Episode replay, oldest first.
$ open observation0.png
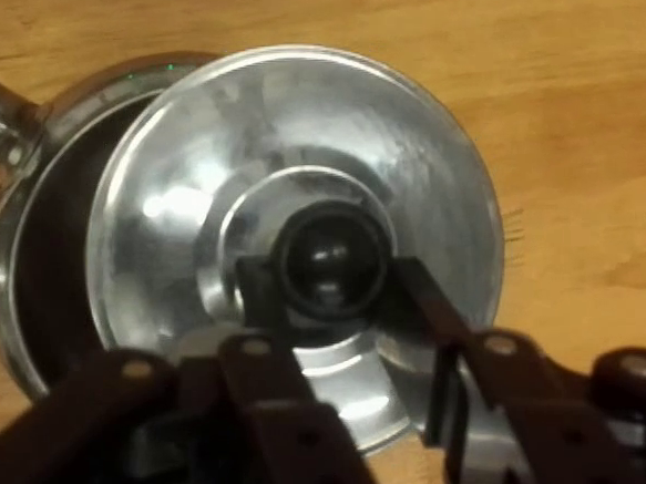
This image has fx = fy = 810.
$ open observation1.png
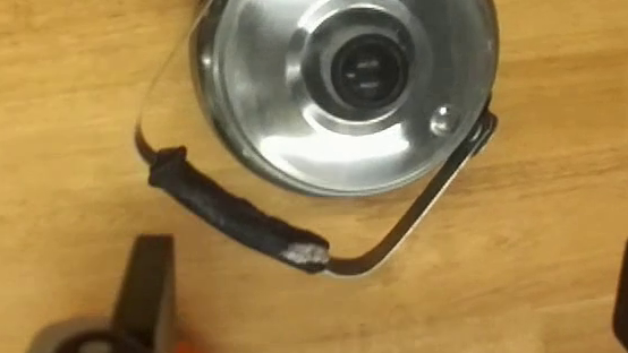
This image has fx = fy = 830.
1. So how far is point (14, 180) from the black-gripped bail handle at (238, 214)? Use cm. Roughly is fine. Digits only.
11
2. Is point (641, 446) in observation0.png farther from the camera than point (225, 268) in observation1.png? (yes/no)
No.
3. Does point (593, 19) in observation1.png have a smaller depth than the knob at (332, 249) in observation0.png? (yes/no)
No.
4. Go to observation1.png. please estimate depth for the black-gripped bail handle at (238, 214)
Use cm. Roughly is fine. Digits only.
32
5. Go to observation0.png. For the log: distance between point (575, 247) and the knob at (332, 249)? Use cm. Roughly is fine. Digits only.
18
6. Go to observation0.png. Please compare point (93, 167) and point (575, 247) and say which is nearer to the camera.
point (93, 167)
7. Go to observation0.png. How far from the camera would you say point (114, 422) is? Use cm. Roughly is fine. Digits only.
10
